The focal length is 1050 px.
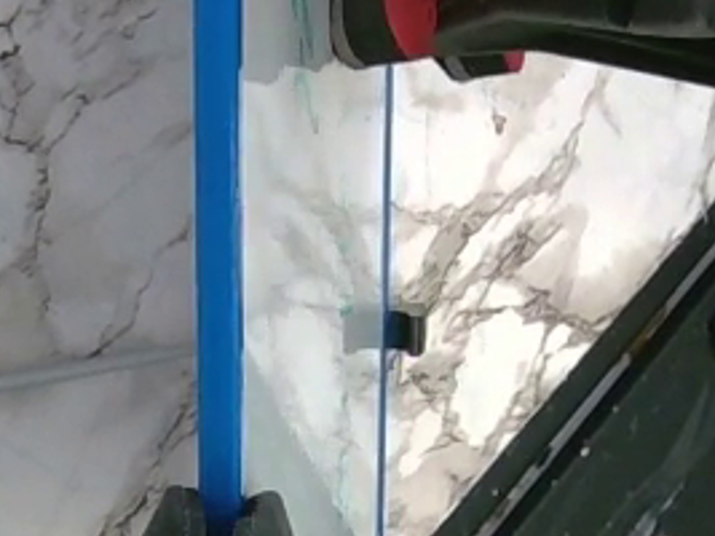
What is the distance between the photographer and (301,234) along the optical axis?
0.184m

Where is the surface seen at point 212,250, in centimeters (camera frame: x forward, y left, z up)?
(13.2, 1.8, 0.2)

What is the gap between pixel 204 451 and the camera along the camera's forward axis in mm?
133

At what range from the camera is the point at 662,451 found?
1.598 ft

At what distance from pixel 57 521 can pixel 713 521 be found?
0.347m

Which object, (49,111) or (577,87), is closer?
(49,111)

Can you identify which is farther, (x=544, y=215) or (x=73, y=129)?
(x=544, y=215)

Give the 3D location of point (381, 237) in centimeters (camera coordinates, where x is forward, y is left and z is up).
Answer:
(34.0, -0.7, 0.9)

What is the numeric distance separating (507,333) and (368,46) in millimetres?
220

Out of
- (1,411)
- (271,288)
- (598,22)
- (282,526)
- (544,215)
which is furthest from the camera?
(544,215)

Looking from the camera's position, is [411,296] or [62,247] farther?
[411,296]

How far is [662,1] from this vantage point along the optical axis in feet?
0.543

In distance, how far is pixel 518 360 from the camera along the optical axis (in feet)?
1.375

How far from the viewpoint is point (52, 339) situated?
0.289 meters

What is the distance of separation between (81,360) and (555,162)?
0.214m

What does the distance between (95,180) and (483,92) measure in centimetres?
16.1

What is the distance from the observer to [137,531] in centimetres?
31.2

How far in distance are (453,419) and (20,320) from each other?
17.8cm

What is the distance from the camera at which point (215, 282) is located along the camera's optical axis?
13.2 cm

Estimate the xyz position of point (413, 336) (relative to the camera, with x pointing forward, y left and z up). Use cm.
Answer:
(35.9, -1.9, -2.4)

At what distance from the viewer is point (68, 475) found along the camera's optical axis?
0.295 m

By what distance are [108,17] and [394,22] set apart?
117mm

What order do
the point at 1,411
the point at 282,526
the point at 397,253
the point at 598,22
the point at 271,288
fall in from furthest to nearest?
the point at 397,253 > the point at 1,411 > the point at 598,22 > the point at 271,288 > the point at 282,526
